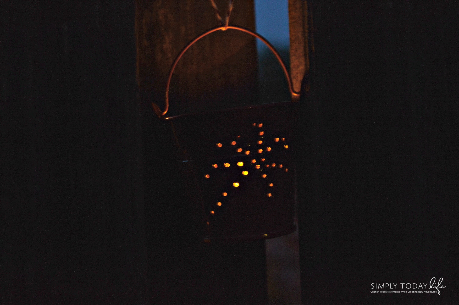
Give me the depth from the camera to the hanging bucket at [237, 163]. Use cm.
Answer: approx. 33.3 centimeters
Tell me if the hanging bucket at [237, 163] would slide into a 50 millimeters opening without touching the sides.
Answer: no
